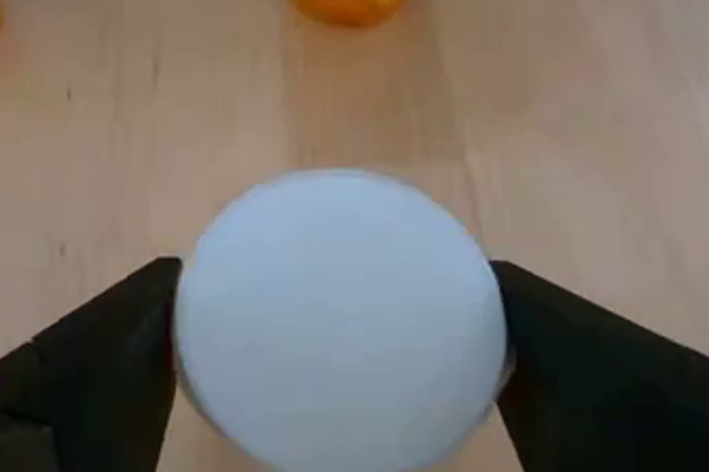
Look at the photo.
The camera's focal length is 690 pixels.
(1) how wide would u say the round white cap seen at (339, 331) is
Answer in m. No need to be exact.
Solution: approximately 0.04 m
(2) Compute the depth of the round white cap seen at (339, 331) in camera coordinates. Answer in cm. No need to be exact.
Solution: approximately 9 cm
